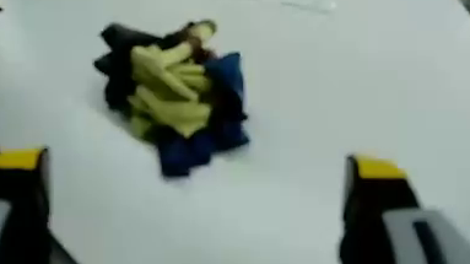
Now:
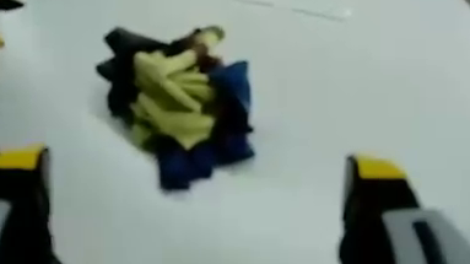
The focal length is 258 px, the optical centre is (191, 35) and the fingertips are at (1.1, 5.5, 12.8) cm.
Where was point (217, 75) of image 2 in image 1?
[212, 66]
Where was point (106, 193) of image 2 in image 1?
[108, 184]
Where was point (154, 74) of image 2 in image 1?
[152, 67]
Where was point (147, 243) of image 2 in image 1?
[151, 231]
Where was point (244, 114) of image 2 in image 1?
[239, 103]
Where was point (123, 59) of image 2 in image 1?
[120, 53]
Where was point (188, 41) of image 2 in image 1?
[182, 34]
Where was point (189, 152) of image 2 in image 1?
[188, 140]
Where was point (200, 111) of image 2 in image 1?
[197, 100]
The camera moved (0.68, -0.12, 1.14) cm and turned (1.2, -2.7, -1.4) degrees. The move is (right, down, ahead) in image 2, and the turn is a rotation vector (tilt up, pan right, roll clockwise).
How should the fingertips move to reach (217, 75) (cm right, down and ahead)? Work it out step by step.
Match in image 1: (212, 66)
Lens distortion: small
Without the rotation = (212, 66) rotated by (-1.2, 2.7, 1.4) degrees = (224, 72)
Shift in x = 224 - 217 = 7 px, too small to triangulate
Estimated depth ≈ 23.8 cm
Right of the camera = (x - centre x) * depth / focal length = (217 - 191) * 23.8 / 258 = 2.4 cm
Down from the camera = (y - centre y) * depth / focal length = (75 - 35) * 23.8 / 258 = 3.7 cm
From the fingertips = (right, down, depth) - fingertips = (2.4, 3.7, 23.8) - (1.1, 5.5, 12.8) = (1.3, -1.8, 11.0) cm
Is that point where the fingertips would close? no
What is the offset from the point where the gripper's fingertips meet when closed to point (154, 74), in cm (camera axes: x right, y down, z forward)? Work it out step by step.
Match in image 1: (152, 67)
Lens distortion: small
Without the rotation = (152, 67) rotated by (-1.2, 2.7, 1.4) degrees = (163, 71)
Shift in x = 163 - 154 = 9 px, too small to triangulate
Estimated depth ≈ 23.8 cm
Right of the camera = (x - centre x) * depth / focal length = (154 - 191) * 23.8 / 258 = -3.4 cm
Down from the camera = (y - centre y) * depth / focal length = (74 - 35) * 23.8 / 258 = 3.6 cm
From the fingertips = (right, down, depth) - fingertips = (-3.4, 3.6, 23.8) - (1.1, 5.5, 12.8) = (-4.5, -1.9, 11.0) cm
Is that point where the fingertips would close? no
